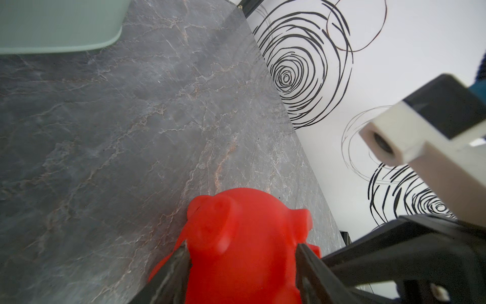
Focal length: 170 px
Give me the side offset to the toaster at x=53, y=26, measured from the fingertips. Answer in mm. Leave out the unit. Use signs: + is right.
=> -112
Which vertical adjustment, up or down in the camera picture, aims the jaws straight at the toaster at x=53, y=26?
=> up
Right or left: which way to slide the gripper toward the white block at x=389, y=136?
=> right
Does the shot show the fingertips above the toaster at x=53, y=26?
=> no
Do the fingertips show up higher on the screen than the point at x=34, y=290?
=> yes
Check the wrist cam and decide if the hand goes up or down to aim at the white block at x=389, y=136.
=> up
